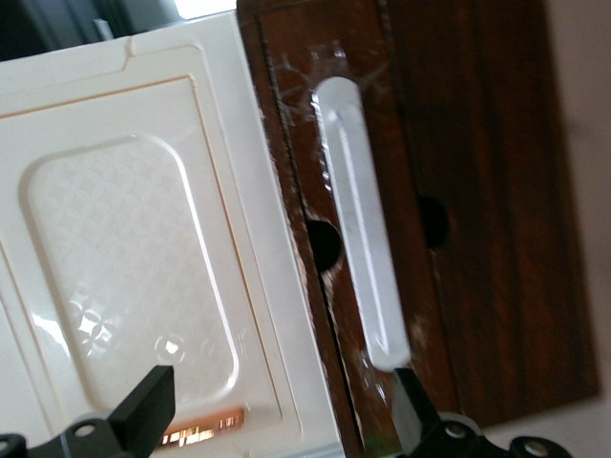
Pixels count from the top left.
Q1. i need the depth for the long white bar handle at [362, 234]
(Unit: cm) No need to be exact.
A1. 25 cm.

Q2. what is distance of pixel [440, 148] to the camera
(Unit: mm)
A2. 258 mm.

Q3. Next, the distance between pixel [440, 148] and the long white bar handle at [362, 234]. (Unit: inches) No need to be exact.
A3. 3 in.

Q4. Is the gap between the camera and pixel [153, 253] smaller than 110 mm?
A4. No.

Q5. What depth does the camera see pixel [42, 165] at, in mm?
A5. 253 mm.

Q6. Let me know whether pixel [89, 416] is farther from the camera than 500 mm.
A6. No.

